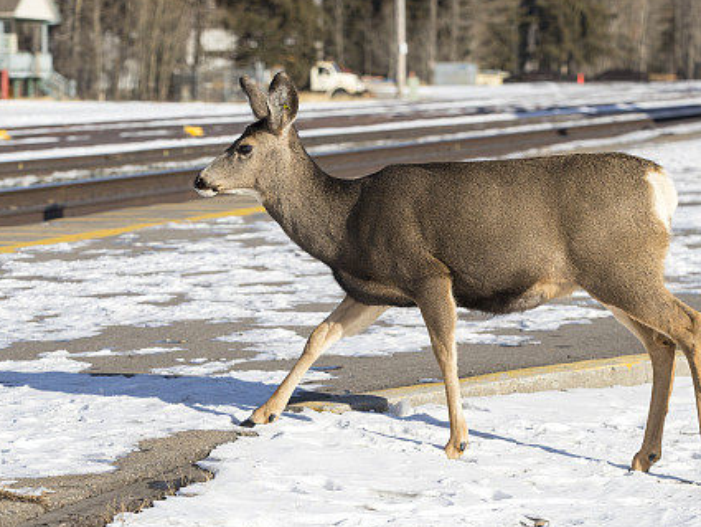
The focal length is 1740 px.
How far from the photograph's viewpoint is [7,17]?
246ft

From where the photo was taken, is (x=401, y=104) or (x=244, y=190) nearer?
(x=244, y=190)

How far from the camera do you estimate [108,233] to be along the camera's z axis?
1595 centimetres

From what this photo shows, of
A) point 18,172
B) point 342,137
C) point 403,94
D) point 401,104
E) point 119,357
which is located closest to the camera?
point 119,357

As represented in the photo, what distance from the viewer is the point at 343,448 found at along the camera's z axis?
729 centimetres

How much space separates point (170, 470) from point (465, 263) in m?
1.44

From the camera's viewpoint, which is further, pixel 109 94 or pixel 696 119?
pixel 109 94

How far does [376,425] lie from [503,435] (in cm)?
57

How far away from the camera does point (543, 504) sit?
6.53 m

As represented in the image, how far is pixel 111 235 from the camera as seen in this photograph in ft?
52.1

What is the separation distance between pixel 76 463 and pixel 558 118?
1476 inches

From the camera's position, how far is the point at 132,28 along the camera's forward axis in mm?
78196

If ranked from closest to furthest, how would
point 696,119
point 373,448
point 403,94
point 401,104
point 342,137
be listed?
point 373,448, point 342,137, point 696,119, point 401,104, point 403,94

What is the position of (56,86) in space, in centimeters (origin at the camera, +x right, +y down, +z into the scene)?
(-1235, -744, 7414)

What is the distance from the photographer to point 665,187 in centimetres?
704

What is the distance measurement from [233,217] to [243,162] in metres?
9.97

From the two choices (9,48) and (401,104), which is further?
(9,48)

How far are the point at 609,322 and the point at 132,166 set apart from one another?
16.6m

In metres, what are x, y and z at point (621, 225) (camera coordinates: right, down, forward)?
(1.08, -0.15, 6.91)

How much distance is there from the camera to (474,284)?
7068 mm

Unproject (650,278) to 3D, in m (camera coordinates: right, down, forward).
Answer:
(1.20, 0.06, 6.91)

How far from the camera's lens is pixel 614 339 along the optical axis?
31.8 feet

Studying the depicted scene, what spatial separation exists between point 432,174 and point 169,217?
10346 mm
